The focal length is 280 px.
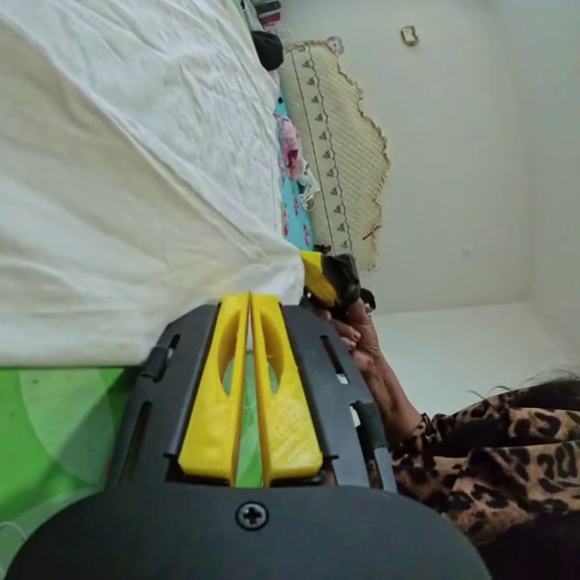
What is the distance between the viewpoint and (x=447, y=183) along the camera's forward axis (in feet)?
6.445

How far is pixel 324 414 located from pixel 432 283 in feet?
8.177

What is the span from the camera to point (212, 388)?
77mm

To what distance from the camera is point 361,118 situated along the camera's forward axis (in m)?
1.819

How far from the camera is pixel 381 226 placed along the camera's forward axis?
213.2 cm

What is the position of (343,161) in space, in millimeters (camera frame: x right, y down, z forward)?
(400, -907, 1912)

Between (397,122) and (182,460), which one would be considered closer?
(182,460)

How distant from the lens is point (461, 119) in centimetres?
177.3

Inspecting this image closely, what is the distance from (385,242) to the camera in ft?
7.140

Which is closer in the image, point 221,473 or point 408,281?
point 221,473

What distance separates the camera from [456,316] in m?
2.220

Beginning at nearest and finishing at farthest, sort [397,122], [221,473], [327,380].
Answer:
[221,473], [327,380], [397,122]

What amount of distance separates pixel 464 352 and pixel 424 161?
4.630 ft

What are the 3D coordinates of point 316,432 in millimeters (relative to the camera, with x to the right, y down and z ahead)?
(8, 37, 69)

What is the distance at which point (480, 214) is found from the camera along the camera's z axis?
78.96 inches

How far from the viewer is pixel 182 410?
0.223 feet

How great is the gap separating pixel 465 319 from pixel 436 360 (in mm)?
592

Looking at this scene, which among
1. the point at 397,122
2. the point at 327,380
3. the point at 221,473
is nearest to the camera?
the point at 221,473

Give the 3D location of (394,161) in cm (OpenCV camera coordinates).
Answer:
(80.3, -94.6, 195.4)

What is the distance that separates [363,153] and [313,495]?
2170 millimetres

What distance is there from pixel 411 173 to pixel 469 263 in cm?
88.4

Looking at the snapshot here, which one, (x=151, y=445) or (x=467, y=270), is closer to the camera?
(x=151, y=445)

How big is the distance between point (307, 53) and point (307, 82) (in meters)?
0.240
